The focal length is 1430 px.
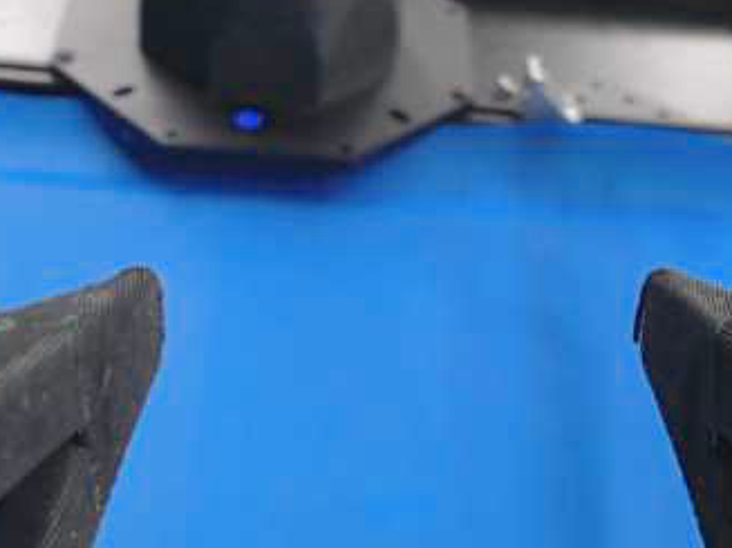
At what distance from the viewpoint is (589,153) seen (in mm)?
673

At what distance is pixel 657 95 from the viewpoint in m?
0.751

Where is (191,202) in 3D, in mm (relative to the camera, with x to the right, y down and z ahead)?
(-77, -32, 630)

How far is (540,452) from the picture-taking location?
548mm

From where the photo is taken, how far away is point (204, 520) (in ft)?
1.659

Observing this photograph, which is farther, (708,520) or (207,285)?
(207,285)

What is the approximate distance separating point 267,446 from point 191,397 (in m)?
0.037

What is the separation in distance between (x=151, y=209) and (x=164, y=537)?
0.580ft

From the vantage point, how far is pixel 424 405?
0.559 m

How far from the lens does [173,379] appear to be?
553mm

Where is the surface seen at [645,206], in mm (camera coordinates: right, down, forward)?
(131, -32, 669)

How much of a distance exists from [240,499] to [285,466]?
0.023 metres

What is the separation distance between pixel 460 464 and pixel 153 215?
18.1 centimetres

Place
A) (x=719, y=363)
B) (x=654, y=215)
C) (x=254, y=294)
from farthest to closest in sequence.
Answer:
(x=654, y=215)
(x=254, y=294)
(x=719, y=363)

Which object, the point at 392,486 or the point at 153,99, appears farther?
the point at 153,99

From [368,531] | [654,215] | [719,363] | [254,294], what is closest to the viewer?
[719,363]

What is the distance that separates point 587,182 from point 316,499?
23.2 cm

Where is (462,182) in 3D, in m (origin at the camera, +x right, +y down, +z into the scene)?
(0.045, -0.043, 0.663)

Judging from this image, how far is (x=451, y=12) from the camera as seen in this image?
0.739 m

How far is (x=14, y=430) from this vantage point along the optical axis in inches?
4.77

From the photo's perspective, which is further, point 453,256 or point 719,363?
point 453,256

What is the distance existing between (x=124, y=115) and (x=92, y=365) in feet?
1.680

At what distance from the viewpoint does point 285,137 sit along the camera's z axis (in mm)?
642
